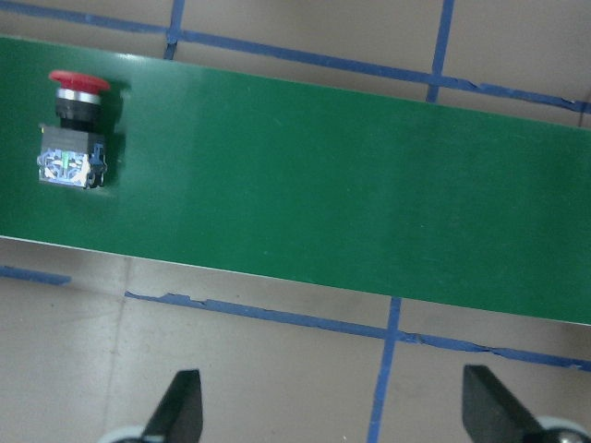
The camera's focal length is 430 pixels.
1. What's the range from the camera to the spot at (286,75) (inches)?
15.5
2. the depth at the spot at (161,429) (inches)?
4.3
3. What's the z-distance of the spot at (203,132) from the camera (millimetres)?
326
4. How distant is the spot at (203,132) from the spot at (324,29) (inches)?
6.2
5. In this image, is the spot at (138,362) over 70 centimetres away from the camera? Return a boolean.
false
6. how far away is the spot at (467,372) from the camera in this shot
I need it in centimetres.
14.1
